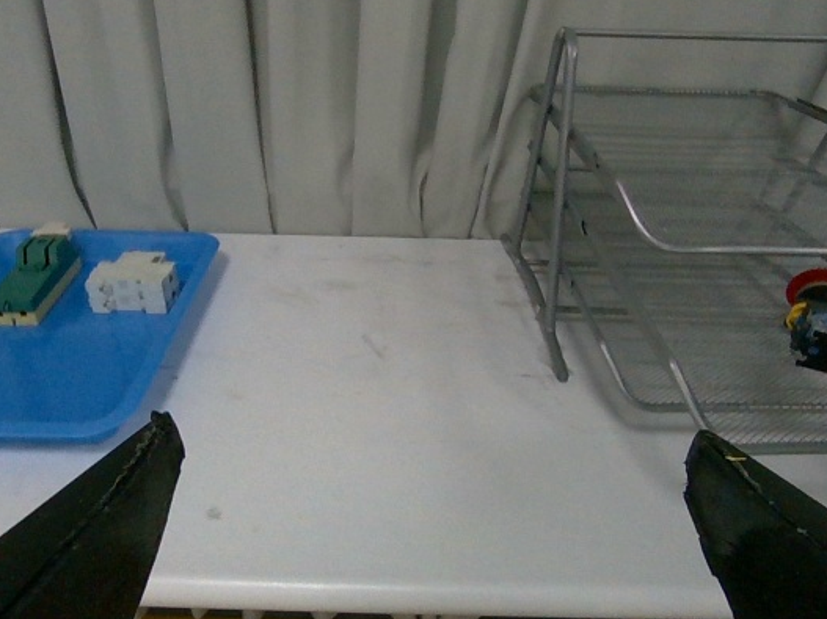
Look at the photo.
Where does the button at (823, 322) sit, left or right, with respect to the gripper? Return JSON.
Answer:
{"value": "right"}
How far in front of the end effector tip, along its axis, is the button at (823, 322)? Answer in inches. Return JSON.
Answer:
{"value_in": 10.0}
